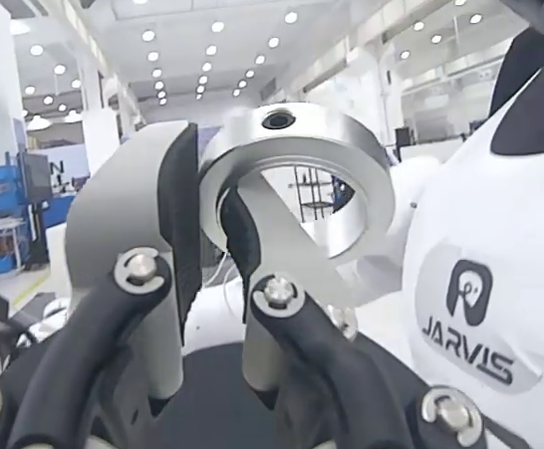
**From where this photo was taken, how far away is the spot at (x=91, y=34) (meters)?**
7.38 m

**Quick one: how much further out is the spot at (x=79, y=147) than the spot at (x=100, y=364) (meters)?**
7.36 m

**Distance of the spot at (x=118, y=304) from the lens (meters)?**
0.08 m

**What's the spatial distance between the spot at (x=262, y=24) and the spot at (x=35, y=108) (meters)?**
4.14 m

**Guess how far the spot at (x=506, y=418) is from the lens. Give it in meters.**
0.23 m

**At what distance from the camera does the spot at (x=262, y=24) appear (meters)?**
8.13 m

